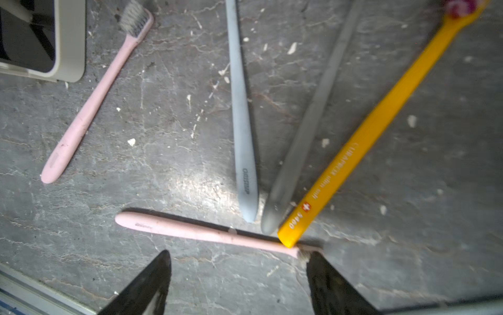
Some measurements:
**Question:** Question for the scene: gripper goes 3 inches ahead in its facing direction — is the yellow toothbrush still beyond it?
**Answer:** No.

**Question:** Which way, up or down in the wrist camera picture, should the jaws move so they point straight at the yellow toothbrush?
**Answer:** Up.

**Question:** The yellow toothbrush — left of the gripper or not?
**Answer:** No.

